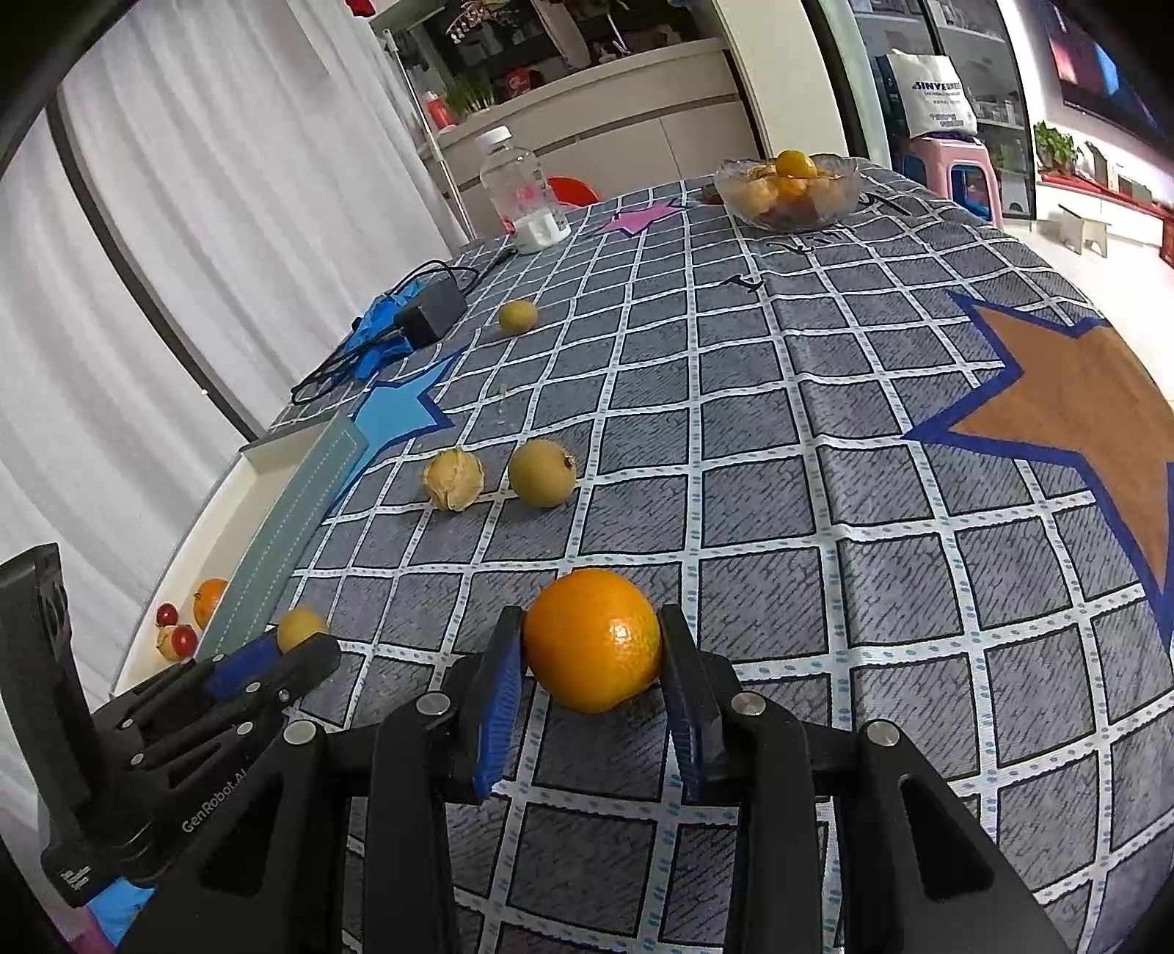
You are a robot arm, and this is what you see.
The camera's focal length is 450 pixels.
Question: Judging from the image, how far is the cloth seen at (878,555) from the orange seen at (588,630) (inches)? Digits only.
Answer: 3.5

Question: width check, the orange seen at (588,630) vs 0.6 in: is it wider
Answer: Yes

